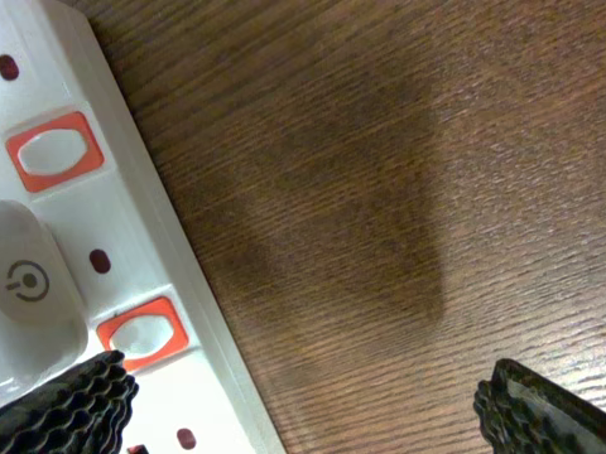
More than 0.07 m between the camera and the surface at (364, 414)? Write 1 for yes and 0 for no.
1
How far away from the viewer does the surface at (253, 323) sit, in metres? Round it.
0.13 m
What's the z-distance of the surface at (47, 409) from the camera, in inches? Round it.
3 in
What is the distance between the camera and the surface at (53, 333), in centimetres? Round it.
9 cm
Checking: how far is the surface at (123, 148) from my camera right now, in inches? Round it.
5 in
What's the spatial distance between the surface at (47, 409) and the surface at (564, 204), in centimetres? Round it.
12 cm
